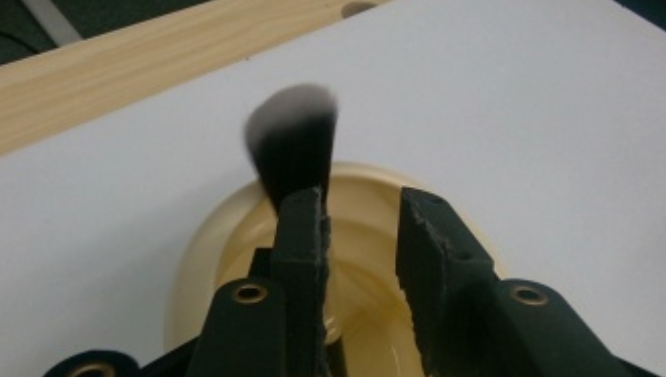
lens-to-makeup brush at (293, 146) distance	0.12 m
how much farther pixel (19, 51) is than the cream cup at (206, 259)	1.10 m
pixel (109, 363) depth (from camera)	0.06 m
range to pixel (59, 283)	0.20 m
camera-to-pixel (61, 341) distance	0.19 m
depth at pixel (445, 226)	0.09 m
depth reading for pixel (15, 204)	0.22 m
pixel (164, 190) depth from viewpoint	0.24 m
